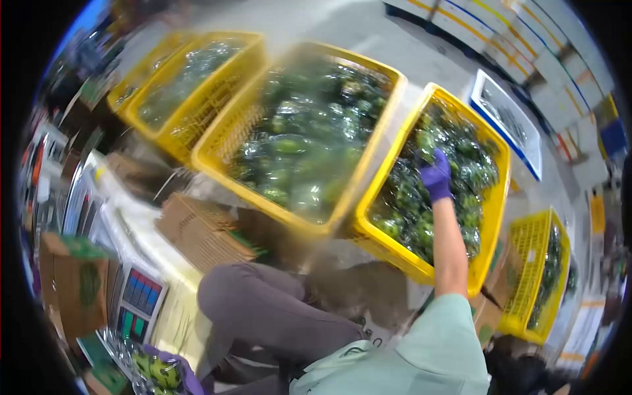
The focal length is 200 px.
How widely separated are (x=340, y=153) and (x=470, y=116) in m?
0.542

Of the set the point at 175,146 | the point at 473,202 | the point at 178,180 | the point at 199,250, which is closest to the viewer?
the point at 199,250

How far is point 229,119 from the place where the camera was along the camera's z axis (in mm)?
506

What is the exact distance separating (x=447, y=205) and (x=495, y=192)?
334mm

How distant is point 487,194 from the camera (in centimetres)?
54.9

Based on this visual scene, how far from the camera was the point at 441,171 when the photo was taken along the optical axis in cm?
44.2

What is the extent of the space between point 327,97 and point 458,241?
57.7 centimetres

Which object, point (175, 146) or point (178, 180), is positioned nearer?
point (175, 146)

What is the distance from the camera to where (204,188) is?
70.6 cm

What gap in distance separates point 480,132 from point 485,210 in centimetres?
30.3

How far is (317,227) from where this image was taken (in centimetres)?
40.7

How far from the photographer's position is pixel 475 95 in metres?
0.584

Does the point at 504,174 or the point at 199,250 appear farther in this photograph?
the point at 504,174

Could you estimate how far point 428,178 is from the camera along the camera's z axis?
47.2 cm

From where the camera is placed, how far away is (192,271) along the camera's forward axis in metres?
0.381

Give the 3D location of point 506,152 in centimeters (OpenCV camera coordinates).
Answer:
(67.9, -18.8, 53.4)

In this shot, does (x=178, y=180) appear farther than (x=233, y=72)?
Yes

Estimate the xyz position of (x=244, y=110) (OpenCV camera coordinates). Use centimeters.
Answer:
(-26.4, -28.8, 55.2)

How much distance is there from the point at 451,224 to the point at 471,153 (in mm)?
438

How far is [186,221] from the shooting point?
441mm

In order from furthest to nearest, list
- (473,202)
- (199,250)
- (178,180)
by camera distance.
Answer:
(178,180), (473,202), (199,250)

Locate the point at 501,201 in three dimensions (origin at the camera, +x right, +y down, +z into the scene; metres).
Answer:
(0.568, -0.001, 0.487)

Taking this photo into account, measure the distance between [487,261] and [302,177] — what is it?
0.570 m
